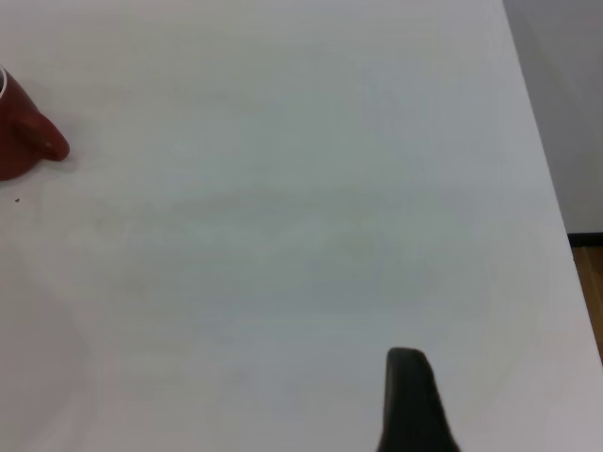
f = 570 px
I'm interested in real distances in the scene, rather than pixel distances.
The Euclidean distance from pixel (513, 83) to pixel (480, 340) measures twenty-four centimetres.
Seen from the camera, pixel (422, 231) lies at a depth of forty-three centimetres.
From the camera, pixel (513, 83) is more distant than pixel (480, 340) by eleven centimetres.
